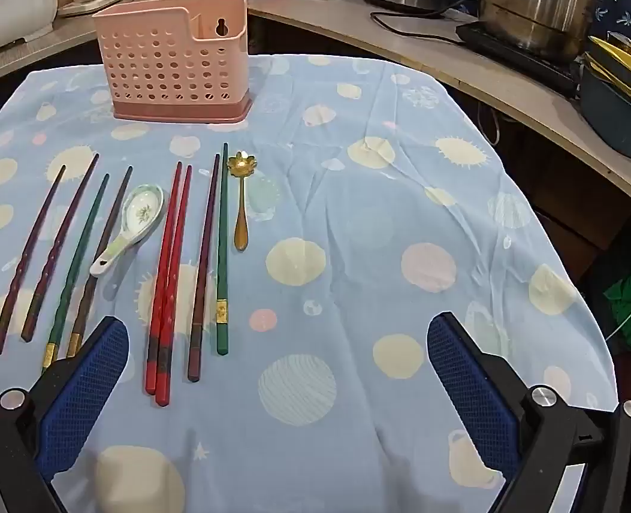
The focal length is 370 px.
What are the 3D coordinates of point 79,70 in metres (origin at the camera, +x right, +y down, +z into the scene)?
(-0.390, -0.304, 0.469)

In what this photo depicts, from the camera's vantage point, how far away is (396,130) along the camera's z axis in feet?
1.342

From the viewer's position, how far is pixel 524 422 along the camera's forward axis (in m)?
0.067

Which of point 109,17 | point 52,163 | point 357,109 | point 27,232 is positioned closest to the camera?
point 27,232

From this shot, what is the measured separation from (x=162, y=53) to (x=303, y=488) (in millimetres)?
423

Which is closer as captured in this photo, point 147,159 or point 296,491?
point 296,491

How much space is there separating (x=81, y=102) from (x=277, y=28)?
0.606 m

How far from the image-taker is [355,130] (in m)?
0.408

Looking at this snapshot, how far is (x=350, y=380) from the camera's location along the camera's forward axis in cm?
22.6

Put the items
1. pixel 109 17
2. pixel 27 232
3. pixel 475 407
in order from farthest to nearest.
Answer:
1. pixel 109 17
2. pixel 27 232
3. pixel 475 407

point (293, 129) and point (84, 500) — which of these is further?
point (293, 129)

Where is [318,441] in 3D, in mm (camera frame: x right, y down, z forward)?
(4, 108, 199)

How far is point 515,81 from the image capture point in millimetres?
565

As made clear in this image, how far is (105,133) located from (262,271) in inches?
11.21

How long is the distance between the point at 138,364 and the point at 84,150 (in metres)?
0.287

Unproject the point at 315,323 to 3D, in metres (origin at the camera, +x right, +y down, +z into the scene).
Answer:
(0.000, 0.046, 0.253)

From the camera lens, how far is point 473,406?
8.5cm

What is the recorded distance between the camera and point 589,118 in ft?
1.629

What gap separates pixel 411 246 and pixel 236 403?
185 millimetres

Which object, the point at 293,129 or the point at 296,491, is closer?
the point at 296,491

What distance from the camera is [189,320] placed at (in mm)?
245

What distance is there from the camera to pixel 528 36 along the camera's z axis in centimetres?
55.3

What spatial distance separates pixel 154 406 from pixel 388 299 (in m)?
0.177
